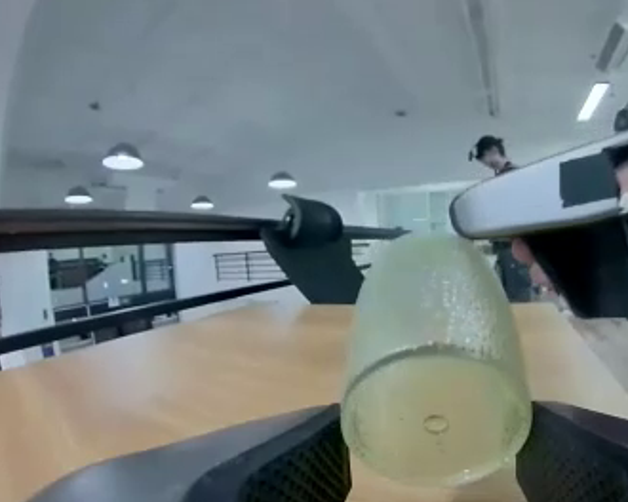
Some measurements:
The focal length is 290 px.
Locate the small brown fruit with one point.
Not visible.

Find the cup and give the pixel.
(438, 354)

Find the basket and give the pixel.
No basket in this image.

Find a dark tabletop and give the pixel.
No dark tabletop in this image.

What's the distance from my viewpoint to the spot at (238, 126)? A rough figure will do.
17 feet.

